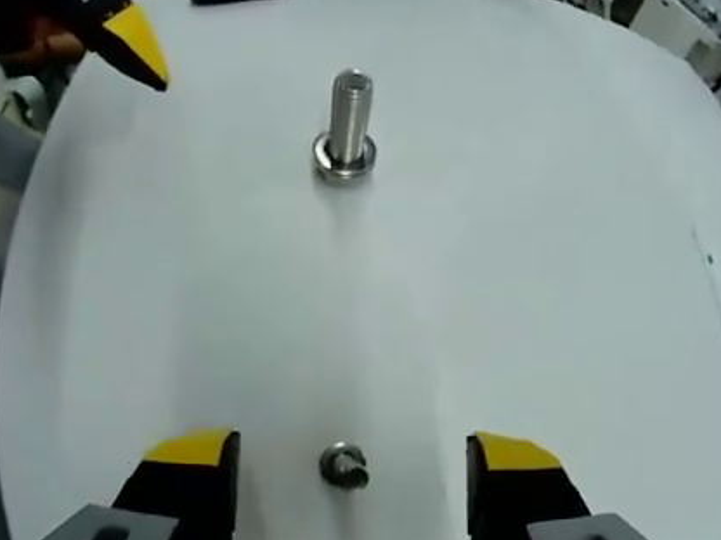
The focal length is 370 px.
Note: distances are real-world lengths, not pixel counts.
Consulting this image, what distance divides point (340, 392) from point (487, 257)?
111mm

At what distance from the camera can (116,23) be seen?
0.355 feet

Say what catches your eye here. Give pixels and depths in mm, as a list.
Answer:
- small bolt [344, 466]: 139 mm

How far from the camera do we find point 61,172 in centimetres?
19.9

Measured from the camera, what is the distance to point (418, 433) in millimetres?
160

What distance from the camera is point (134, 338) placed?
0.16 metres

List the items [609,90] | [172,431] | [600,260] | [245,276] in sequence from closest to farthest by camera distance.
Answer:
[172,431], [245,276], [600,260], [609,90]

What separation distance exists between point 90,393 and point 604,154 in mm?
409

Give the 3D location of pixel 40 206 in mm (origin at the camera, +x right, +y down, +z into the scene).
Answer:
(-226, -47, 186)

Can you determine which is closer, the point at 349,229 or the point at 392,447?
the point at 392,447

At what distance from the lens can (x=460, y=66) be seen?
28.2cm

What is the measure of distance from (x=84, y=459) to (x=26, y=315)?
97mm

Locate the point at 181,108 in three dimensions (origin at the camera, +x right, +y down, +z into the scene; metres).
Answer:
(-0.130, -0.121, 0.230)

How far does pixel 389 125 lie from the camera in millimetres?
237

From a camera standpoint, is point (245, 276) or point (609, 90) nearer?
point (245, 276)

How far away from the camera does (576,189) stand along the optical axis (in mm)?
238

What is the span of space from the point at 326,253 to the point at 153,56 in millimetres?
131

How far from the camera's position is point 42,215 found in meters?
0.18
